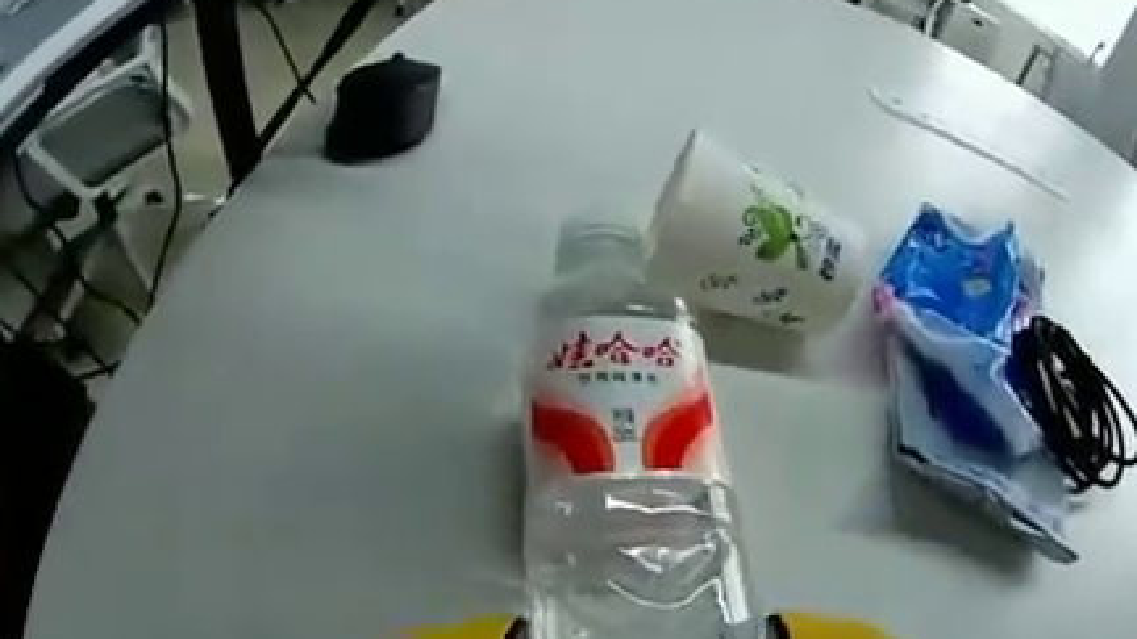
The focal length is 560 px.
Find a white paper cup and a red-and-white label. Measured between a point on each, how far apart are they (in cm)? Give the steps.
White paper cup: pixel (746, 248), depth ≈ 19.2 cm
Red-and-white label: pixel (622, 401), depth ≈ 13.3 cm
Gap across the image ≈ 6.6 cm
Depth gap = 19.2 - 13.3 = 5.9 cm
Straight-line distance = √(gap across the image² + depth gap²) = √(6.6² + 5.9²) = 8.9 cm
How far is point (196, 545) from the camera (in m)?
0.129
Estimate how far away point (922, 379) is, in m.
0.223
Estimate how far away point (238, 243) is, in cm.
20.1
